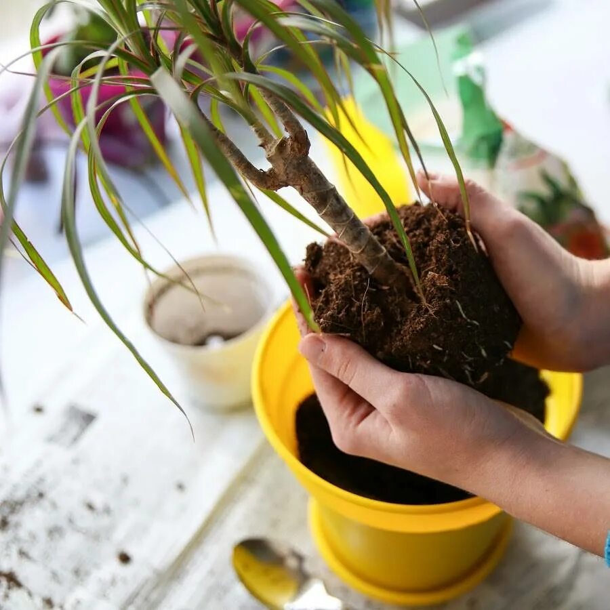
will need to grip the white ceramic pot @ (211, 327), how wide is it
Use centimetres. 9.2 centimeters.
